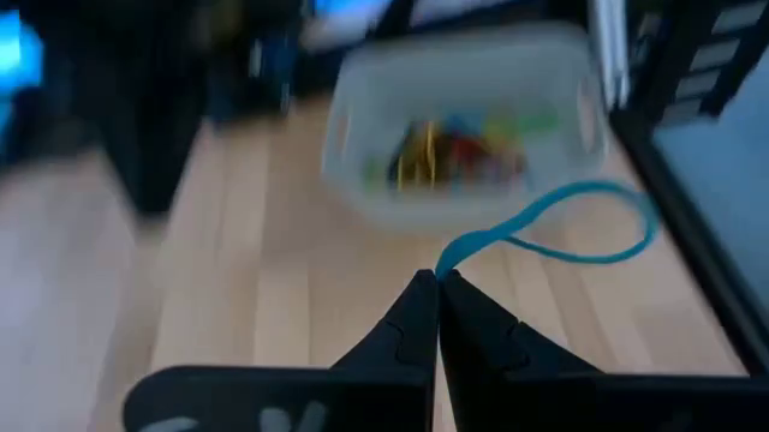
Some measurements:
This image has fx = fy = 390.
The physical width of the white bin comes out to 19.8 cm.
The white bin is at a depth of 33.5 cm.
